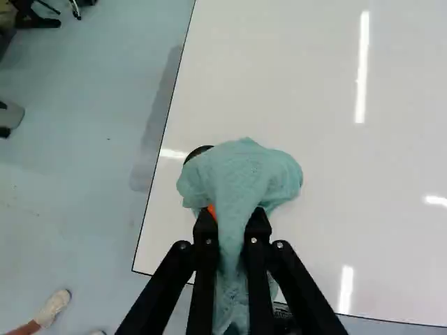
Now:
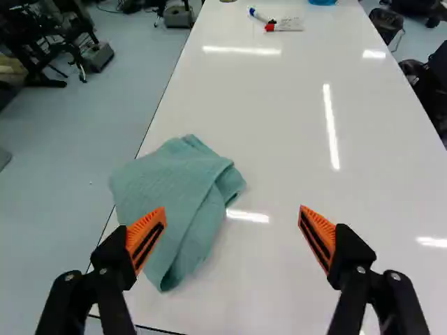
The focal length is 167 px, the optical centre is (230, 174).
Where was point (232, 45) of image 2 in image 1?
out of view
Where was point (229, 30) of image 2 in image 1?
out of view
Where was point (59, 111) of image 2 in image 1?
[59, 57]
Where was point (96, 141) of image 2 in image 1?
[103, 92]
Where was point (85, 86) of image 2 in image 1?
[81, 24]
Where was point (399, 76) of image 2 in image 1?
out of view
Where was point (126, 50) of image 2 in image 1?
out of view
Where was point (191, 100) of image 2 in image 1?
[217, 61]
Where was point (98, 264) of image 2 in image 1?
on the gripper
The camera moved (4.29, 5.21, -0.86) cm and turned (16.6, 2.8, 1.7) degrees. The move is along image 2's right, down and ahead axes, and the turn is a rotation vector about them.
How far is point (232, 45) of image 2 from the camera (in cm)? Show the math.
Match in image 1: out of view, so can't triangulate
Depth by eye ≈ 48.3 cm
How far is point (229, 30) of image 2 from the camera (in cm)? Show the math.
Match in image 1: out of view, so can't triangulate
Depth by eye ≈ 52.4 cm
